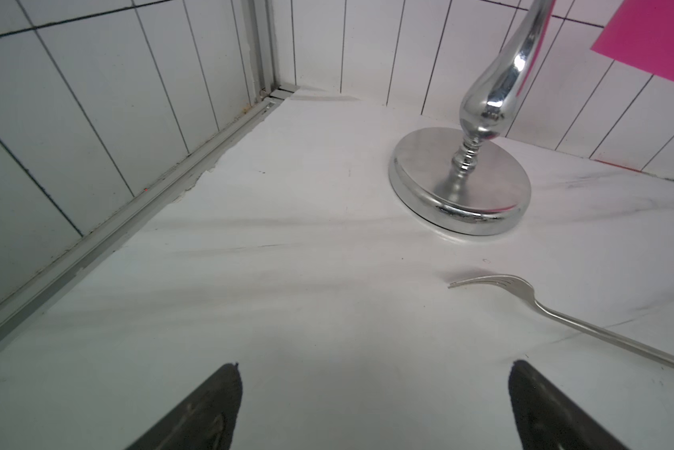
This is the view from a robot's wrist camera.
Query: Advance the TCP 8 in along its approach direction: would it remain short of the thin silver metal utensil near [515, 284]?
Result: No.
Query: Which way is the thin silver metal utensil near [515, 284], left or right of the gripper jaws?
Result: Right.
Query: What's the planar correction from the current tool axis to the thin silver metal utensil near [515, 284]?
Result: 4.6 in right, then 2.0 in down.
